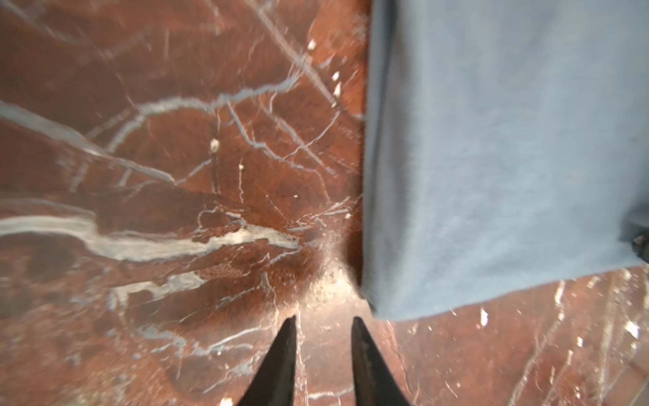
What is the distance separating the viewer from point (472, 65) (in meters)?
0.118

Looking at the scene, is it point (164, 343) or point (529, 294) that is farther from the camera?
point (529, 294)

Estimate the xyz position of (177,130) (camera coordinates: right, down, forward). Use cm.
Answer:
(-5.9, -2.7, 9.2)

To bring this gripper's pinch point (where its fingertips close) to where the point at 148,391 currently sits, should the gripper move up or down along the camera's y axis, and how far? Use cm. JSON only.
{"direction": "down", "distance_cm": 3.2}

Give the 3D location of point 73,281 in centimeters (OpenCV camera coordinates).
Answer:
(-10.0, 3.0, 9.1)

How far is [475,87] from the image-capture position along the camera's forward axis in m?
0.120

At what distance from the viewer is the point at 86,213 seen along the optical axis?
0.089m

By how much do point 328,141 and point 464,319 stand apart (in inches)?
5.58

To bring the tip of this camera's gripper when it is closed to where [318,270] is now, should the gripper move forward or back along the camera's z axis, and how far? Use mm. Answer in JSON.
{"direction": "forward", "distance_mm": 24}

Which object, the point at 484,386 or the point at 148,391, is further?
the point at 484,386

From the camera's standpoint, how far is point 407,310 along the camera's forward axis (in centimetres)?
13.0

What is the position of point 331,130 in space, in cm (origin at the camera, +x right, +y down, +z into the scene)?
(0.4, -3.2, 10.8)

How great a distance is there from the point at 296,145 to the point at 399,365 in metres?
0.140

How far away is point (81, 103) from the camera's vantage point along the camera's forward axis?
0.083m

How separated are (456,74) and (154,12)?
5.32 inches

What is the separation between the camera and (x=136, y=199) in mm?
92

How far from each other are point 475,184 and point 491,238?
0.036 metres

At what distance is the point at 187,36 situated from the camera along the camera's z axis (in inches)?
3.47

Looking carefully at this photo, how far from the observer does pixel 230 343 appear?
112 millimetres

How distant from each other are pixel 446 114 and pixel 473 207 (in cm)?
5.0

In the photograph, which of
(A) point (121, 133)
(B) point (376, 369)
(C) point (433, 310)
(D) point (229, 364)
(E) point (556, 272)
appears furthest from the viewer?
(E) point (556, 272)

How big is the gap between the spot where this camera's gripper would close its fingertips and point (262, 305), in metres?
0.035

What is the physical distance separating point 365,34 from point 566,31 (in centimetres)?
12.4

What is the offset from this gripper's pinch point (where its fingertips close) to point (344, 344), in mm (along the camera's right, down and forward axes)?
(13, 25, 35)

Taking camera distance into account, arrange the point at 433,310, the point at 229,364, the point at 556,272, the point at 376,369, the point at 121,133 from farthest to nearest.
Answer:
1. the point at 556,272
2. the point at 433,310
3. the point at 229,364
4. the point at 121,133
5. the point at 376,369

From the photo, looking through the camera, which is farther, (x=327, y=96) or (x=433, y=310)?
(x=433, y=310)

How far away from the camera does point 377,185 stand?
0.117 m
